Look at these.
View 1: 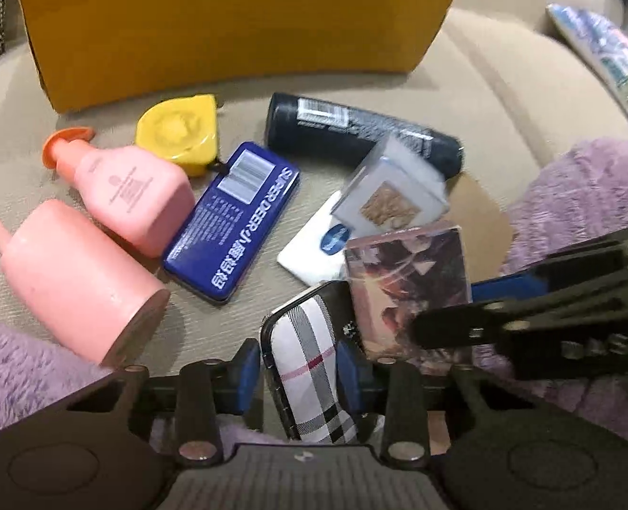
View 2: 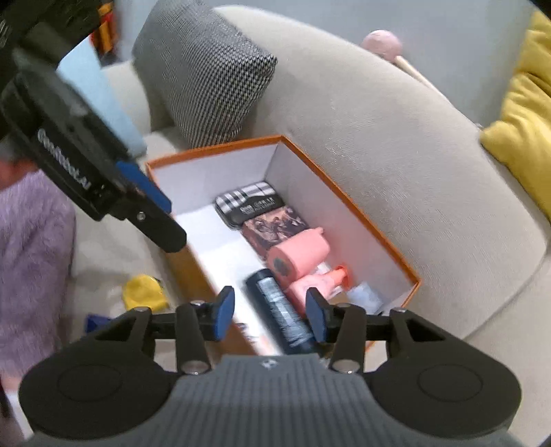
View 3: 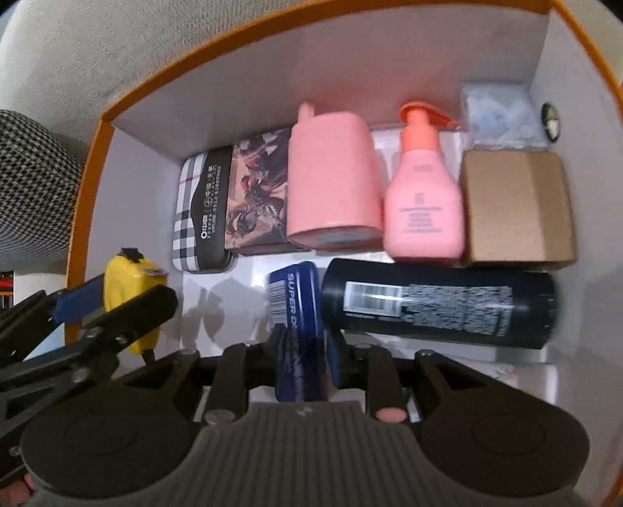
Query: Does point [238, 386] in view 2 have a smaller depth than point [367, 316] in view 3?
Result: yes
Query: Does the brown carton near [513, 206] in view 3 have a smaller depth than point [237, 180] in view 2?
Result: yes
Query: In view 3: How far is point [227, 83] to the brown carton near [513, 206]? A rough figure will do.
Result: 17 centimeters
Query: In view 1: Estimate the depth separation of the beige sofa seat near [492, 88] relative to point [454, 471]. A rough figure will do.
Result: 33 centimeters
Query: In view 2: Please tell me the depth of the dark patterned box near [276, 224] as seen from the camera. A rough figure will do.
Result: 37 centimeters
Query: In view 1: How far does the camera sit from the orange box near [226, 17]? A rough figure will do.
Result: 18 centimeters
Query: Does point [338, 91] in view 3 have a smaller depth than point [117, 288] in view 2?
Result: yes
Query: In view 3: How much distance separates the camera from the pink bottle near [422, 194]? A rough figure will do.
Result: 13 centimeters
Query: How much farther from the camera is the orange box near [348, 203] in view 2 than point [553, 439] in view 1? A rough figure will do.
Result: 26 centimeters
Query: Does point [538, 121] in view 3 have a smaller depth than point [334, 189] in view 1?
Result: yes
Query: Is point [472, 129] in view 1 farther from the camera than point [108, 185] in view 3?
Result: yes
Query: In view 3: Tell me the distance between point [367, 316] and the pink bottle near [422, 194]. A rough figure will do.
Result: 7 centimeters
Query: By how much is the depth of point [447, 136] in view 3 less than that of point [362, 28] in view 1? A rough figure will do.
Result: 6 centimeters
